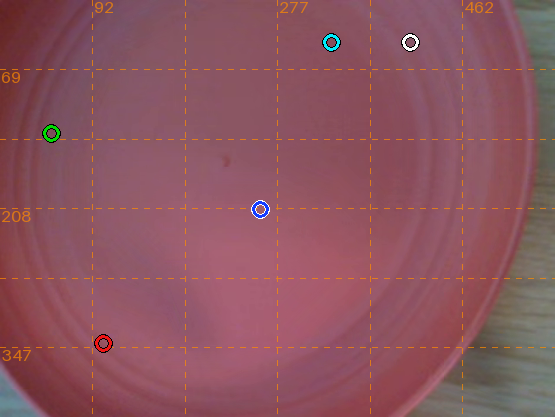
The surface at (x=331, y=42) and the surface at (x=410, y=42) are 27mm apart.
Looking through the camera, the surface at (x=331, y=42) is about 181mm away.
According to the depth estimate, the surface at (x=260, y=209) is 185mm from the camera.
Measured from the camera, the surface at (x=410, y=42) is 174mm away.
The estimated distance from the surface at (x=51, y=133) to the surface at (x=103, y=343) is 84mm.
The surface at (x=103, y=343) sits 193mm from the camera.
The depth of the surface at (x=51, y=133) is 207mm.
